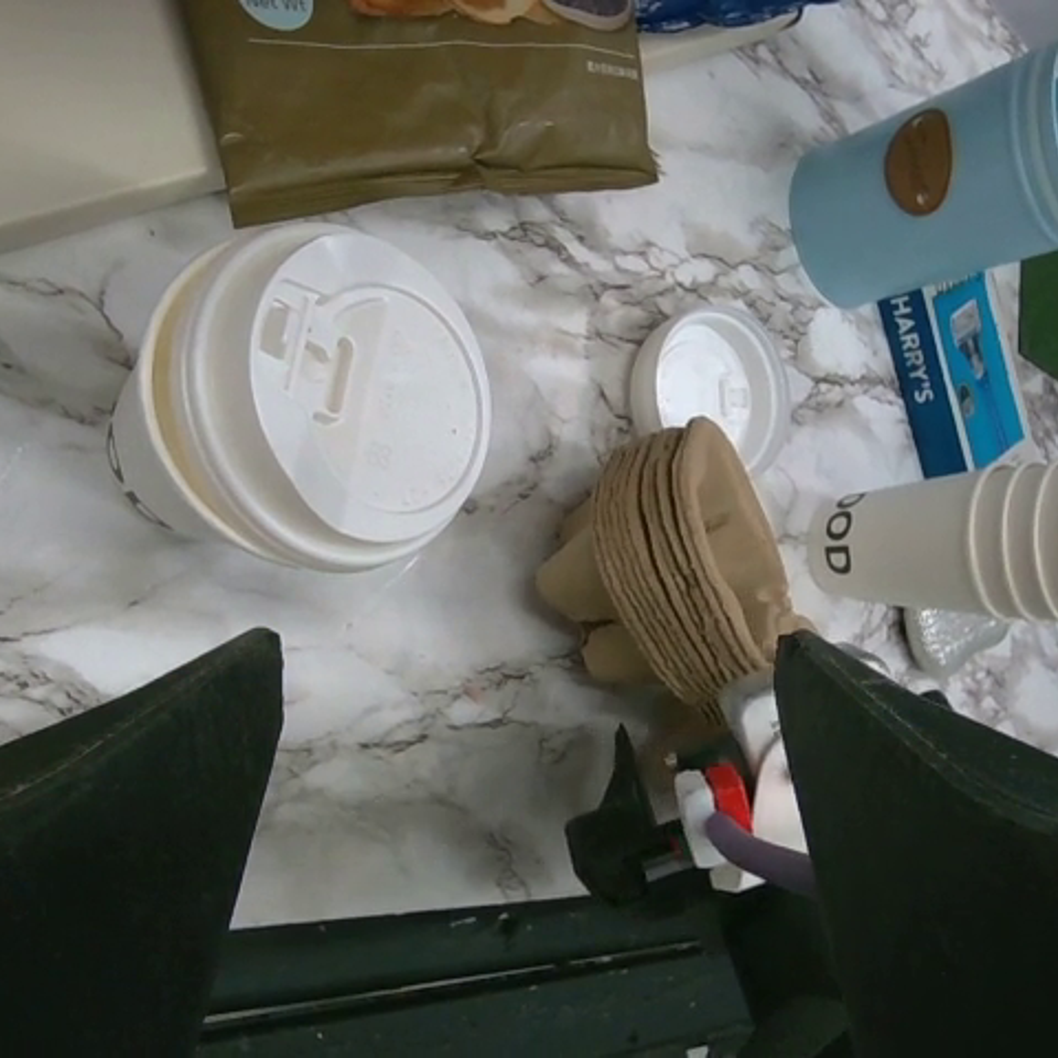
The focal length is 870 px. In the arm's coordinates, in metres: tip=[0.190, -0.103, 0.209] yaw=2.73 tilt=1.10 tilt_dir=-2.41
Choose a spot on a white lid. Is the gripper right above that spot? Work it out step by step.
White lid: pixel (708, 364)
Spot straight below the gripper: (192, 628)
Error right in the image: about 0.243 m
Error up in the image: about 0.130 m
Image right, in the arm's axes = (cos(yaw), sin(yaw)) = (cos(2.73), sin(2.73)) = (-0.916, 0.400)
Image up, in the arm's axes = (-sin(yaw), cos(yaw)) = (-0.400, -0.916)
Move = error right * image right + error up * image up = 0.243 * (-0.916, 0.400) + 0.130 * (-0.400, -0.916) = (-0.275, -0.022) m
New position = tip + move = (0.190, -0.103) + (-0.275, -0.022) = (-0.085, -0.125) m
Distance to move = sqrt((-0.275)^2 + (-0.022)^2) = 0.276 m
Lined up (within 0.02 m)? 0.276 >= 0.02, so no
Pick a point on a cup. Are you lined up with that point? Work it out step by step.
Cup: pixel (964, 186)
Spot straight below the gripper: (192, 628)
Error right in the image: about 0.353 m
Error up in the image: about 0.228 m
Image right, in the arm's axes = (cos(yaw), sin(yaw)) = (cos(2.73), sin(2.73)) = (-0.916, 0.400)
Image up, in the arm's axes = (-sin(yaw), cos(yaw)) = (-0.400, -0.916)
Move = error right * image right + error up * image up = 0.353 * (-0.916, 0.400) + 0.228 * (-0.400, -0.916) = (-0.415, -0.068) m
New position = tip + move = (0.190, -0.103) + (-0.415, -0.068) = (-0.225, -0.171) m
Distance to move = sqrt((-0.415)^2 + (-0.068)^2) = 0.421 m
Lined up (within 0.02 m)? 0.421 >= 0.02, so no
